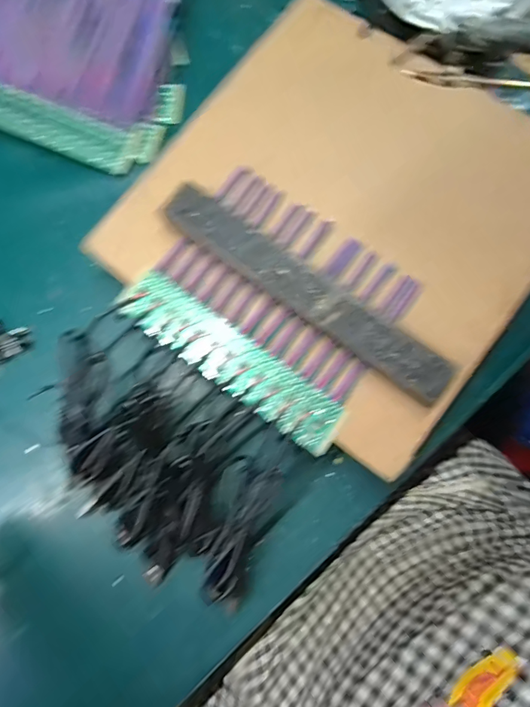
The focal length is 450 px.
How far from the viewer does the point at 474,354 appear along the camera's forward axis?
0.946 ft

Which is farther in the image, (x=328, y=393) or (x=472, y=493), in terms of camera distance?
(x=472, y=493)

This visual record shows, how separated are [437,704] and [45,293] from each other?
351mm

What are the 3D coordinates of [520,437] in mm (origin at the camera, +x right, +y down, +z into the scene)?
(564, 186, 1002)

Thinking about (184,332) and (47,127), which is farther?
(47,127)

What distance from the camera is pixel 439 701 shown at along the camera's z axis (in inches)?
8.51

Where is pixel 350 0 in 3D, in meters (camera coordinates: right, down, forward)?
(0.070, -0.287, 0.368)

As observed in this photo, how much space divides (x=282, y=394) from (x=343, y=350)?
0.047 metres

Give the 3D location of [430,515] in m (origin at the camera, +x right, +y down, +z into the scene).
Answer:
(0.130, 0.127, 0.356)

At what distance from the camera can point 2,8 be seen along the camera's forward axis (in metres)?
0.370

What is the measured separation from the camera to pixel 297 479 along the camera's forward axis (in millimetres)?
307

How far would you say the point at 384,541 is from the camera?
1.121ft

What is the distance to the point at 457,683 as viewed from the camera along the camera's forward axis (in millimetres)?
217

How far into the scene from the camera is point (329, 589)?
13.15 inches

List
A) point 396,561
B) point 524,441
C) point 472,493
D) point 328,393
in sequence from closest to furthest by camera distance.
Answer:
point 328,393 → point 396,561 → point 472,493 → point 524,441

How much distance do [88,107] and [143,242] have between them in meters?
0.135

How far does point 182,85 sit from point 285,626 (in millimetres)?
425

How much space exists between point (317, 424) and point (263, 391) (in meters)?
0.039

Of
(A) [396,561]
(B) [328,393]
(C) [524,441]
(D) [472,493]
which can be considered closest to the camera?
(B) [328,393]

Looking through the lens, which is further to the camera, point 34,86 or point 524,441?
point 524,441

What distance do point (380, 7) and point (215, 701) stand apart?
1.849 ft

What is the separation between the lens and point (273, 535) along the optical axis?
30.4cm

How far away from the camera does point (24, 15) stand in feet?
1.204
